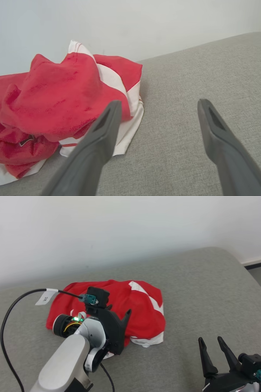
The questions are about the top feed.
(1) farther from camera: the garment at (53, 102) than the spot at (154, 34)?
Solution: No.
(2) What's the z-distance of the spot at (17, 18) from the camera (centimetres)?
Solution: 61.5
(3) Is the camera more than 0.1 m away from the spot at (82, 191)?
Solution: No.
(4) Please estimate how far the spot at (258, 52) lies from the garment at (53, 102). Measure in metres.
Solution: 0.361
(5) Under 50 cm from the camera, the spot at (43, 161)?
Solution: Yes.
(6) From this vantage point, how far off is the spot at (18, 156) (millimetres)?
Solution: 251
